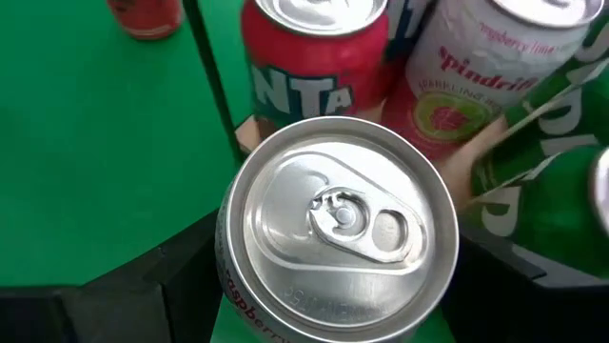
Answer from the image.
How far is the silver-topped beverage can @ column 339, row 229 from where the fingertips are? 3.6cm.
